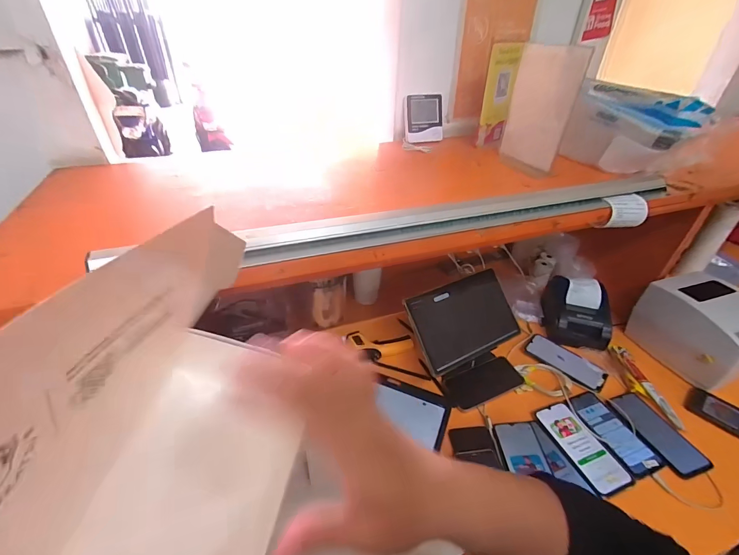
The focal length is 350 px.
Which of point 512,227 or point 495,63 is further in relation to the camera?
point 495,63

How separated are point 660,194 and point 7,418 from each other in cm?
87.0

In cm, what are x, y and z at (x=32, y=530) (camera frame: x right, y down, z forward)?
(-18.3, 13.7, 19.0)

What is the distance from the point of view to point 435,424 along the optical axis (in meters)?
0.681

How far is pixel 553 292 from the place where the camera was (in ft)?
2.989

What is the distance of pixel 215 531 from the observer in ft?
0.869

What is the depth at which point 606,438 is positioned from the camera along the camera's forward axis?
0.662 metres

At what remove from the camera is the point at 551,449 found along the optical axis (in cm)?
63.3

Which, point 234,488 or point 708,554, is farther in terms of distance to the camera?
point 708,554

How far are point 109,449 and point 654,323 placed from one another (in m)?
1.029

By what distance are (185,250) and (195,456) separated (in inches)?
7.11

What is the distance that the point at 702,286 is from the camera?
870mm

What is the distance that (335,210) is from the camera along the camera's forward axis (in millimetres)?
561

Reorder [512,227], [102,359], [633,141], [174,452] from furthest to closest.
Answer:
[633,141] > [512,227] > [174,452] > [102,359]

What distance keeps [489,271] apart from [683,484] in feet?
1.675

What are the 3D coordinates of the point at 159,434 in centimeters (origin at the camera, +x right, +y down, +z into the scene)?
(-16.2, 12.1, 27.0)

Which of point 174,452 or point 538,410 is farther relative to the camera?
point 538,410

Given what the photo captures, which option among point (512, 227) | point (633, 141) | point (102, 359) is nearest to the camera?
point (102, 359)

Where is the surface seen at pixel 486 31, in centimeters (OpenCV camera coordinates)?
(26.7, -56.1, 80.0)

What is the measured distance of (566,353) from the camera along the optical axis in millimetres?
817

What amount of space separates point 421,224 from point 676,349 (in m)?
0.721

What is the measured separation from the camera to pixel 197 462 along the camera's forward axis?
0.283 metres

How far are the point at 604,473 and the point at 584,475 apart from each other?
0.119 ft
